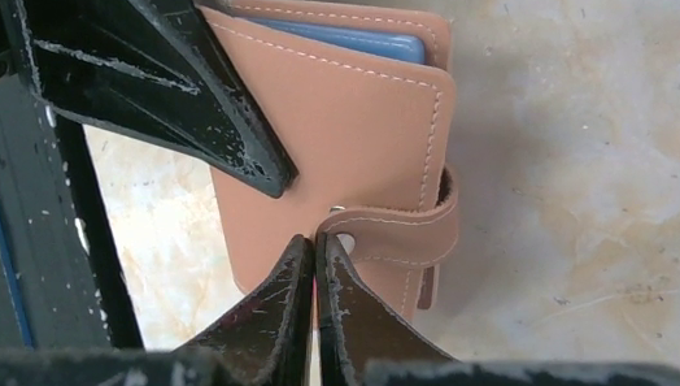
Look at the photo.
What's the camera's distance to pixel <151, 63>? No need to be exact.
Answer: 15 cm
If I'm looking through this camera, how far away is pixel <142, 238>? No need to be exact.
Answer: 26 cm
Find the depth of pixel <659, 283>. No need to be exact.
Answer: 16 cm
Pixel <426, 96> is how far from the camera? No need to be exact.
Answer: 12 cm
Find the depth of pixel <488, 348>. No need to be exact.
Answer: 19 cm
What's the camera's distance to pixel <31, 157>? No need to be exact.
Answer: 29 cm
is pixel <278, 142> further away than 40 cm from cam
Answer: no
